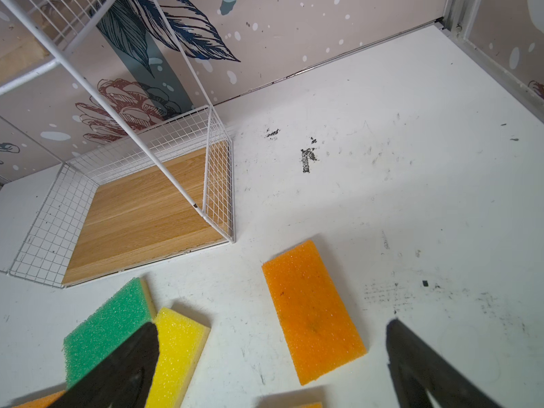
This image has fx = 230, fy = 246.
### If the camera turned away from the yellow sponge at pixel [183, 335] by mistake, from which edge of the view would the yellow sponge at pixel [183, 335] leave, right or left?
Left.

### To find the yellow sponge at pixel [183, 335] in the image after spotting the light green sponge at pixel [101, 333], should I look right or left?
Right.

### If this camera image were flipped horizontally twice, which side of the light green sponge at pixel [101, 333] would the shelved orange sponge at pixel [321, 335] be on: left or right?
Right.

